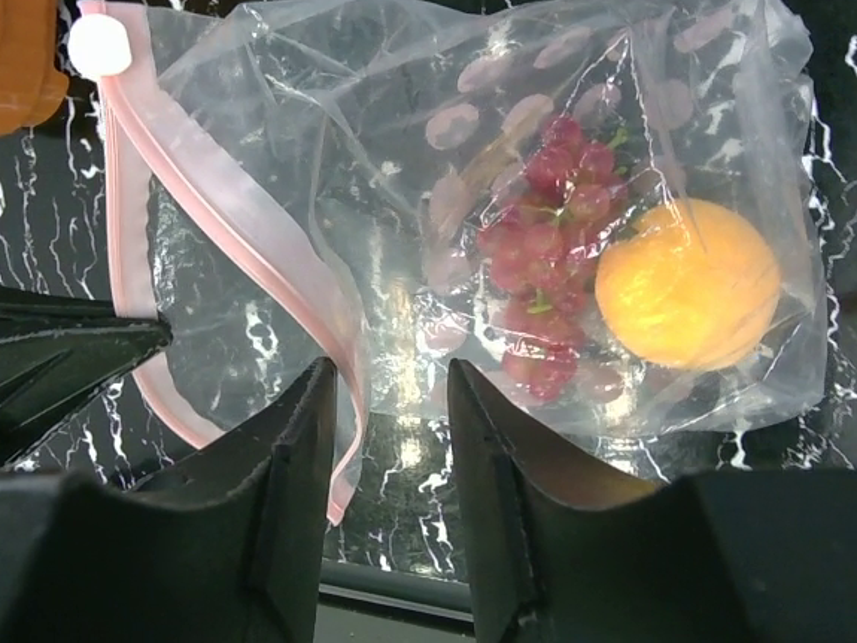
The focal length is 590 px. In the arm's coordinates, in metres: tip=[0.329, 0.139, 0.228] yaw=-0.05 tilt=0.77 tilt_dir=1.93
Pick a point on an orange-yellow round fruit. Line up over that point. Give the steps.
Orange-yellow round fruit: pixel (687, 291)
Going straight down, the gripper lands at: (521, 268)
Error right in the image ≈ 0.085 m
Error up in the image ≈ -0.005 m
Image right, in the arm's axes = (cos(yaw), sin(yaw)) = (cos(-0.05), sin(-0.05)) = (0.999, -0.050)
Image up, in the arm's axes = (-sin(yaw), cos(yaw)) = (0.050, 0.999)
Move = error right × image right + error up × image up = 0.085 × (0.999, -0.050) + (-0.005) × (0.050, 0.999) = (0.085, -0.009) m
New position = tip + move = (0.329, 0.139) + (0.085, -0.009) = (0.414, 0.130) m
Distance to move = √(0.085² + (-0.009)²) = 0.085 m
Lined up before moving (within 0.02 m)? 0.085 ≥ 0.02, so no
